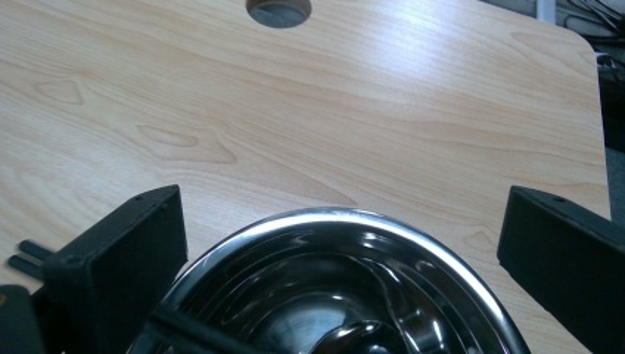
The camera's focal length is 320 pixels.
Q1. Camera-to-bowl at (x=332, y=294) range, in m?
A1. 0.140

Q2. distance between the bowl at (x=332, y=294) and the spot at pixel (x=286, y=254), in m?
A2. 0.032

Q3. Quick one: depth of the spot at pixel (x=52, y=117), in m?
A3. 0.182

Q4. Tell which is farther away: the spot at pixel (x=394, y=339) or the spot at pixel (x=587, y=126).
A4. spot at pixel (x=587, y=126)

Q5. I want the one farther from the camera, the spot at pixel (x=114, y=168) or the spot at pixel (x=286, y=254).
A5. spot at pixel (x=114, y=168)

